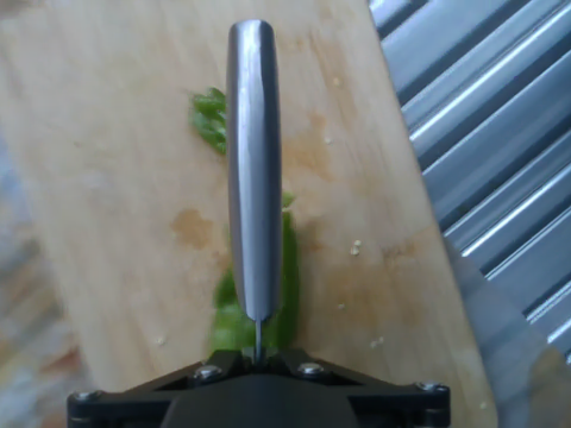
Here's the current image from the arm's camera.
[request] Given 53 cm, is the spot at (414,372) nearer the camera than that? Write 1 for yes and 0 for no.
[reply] 1
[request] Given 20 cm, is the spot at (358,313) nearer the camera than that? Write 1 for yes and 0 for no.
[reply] 0
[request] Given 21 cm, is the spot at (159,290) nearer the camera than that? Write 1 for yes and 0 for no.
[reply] 0
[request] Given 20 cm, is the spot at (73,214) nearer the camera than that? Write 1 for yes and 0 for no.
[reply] 0
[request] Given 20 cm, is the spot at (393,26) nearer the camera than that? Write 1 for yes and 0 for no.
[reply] 0
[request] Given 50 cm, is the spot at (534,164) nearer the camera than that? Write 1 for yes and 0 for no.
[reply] 1
